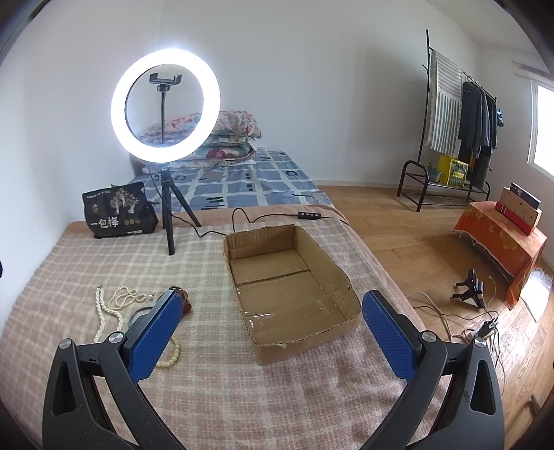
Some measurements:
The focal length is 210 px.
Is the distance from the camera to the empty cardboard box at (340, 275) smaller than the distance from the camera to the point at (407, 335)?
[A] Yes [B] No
[B]
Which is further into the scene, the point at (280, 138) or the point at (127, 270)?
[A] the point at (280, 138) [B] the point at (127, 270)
[A]
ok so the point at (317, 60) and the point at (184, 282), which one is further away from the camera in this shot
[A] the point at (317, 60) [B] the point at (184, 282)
[A]
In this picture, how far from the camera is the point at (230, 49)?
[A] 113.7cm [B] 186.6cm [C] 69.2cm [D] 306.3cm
[A]
